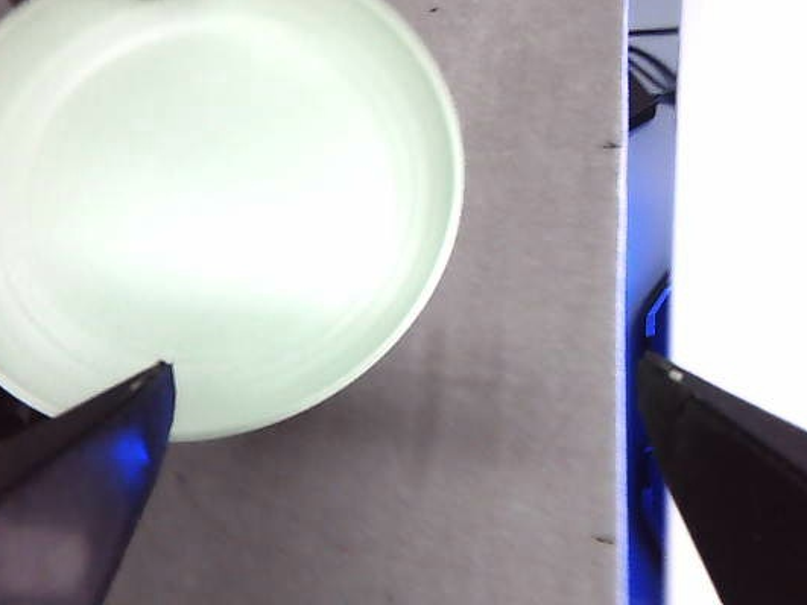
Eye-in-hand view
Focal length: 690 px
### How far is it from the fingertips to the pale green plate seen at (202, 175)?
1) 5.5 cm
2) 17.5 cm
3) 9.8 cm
2)

